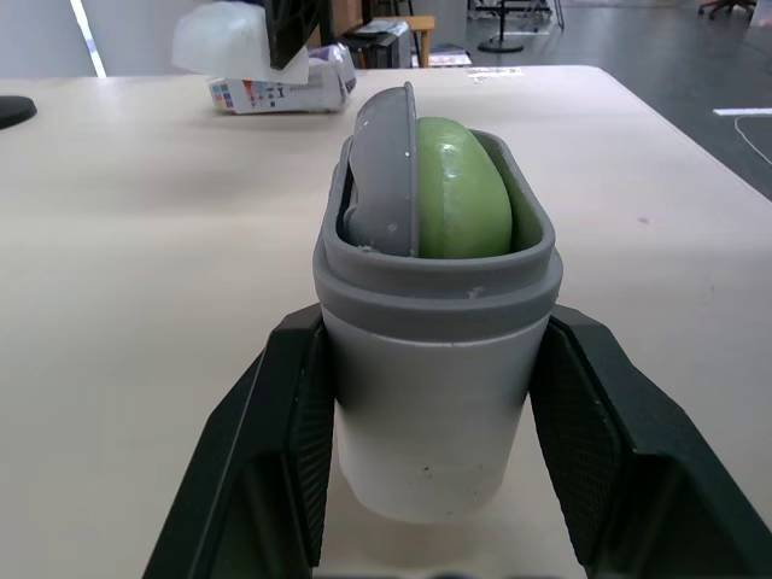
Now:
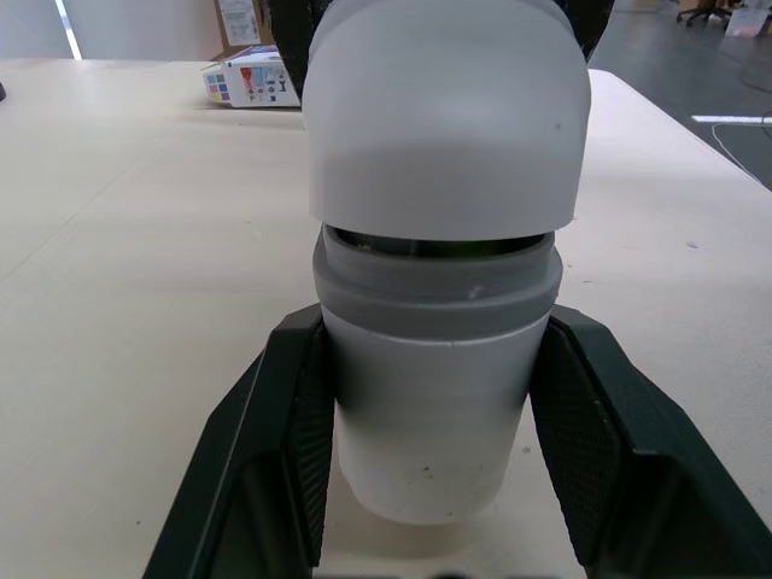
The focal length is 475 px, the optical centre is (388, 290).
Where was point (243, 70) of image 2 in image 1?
[244, 81]
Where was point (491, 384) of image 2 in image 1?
on the gripper
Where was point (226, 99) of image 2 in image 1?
[230, 106]
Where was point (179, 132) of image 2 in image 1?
[188, 139]
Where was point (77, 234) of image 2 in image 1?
[90, 234]
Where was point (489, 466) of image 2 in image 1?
on the gripper
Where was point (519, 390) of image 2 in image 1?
on the gripper
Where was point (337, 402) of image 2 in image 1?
on the gripper
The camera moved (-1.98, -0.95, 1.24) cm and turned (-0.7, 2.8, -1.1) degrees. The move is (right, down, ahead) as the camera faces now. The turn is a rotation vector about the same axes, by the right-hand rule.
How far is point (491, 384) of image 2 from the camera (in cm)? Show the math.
In image 1: it moves with the camera, so can't triangulate
Depth by eye ≈ 7.6 cm
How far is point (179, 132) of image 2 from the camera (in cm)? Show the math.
In image 1: (188, 139)
Lens distortion: small
With the camera's turn undone = (188, 139) rotated by (0.7, -2.8, 1.1) degrees = (162, 125)
Shift in x = 162 - 179 = -17 px
Pixels from centre = 162 - 388 = -226 px
Depth = (focal length × move right - pixels from centre × move ahead) / shift = (475 × (-1.98) - (-226) × 1.24) / (-17) = (-940.5 - (-280.24)) / (-17) = -660.26 / (-17) = 38.8 cm
